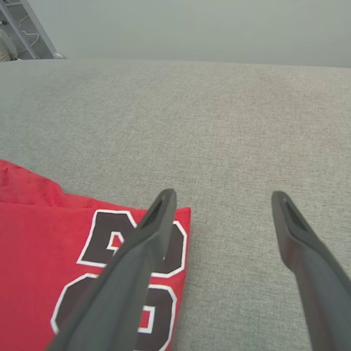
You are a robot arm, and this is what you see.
I wonder if the spot at <326, 102> is further away from the camera than the garment near <24, 263>.
Answer:
yes
What's the distance to the spot at <188, 257> from the camera position?
Answer:
about 0.189m
Estimate the distance between the camera and the spot at <276, 332>.
Answer:
about 0.151m
Is the spot at <113, 119> nearer the camera than the spot at <87, 225>, or is it the reverse?
Answer:
the spot at <87, 225>
Between the spot at <285, 150> and the spot at <248, 244>, which is nearer the lens?
Answer:
the spot at <248, 244>
Roughly how far is the garment near <24, 263> from the spot at <276, 332> in the actual scene?
Answer:
about 0.195m
Judging from the image, how far is the spot at <188, 257> from the spot at <113, 119>?
Answer:
about 0.196m
